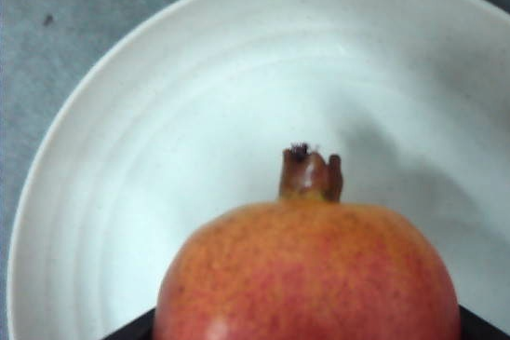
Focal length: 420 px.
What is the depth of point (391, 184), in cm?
14.2
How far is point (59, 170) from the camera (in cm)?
14.8
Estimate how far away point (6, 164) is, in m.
0.17
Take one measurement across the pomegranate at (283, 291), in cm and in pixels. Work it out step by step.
True size ≈ 6.4 cm
Endpoints: (160, 291), (453, 291)
Size in pixels = 453 - 160 = 293 px
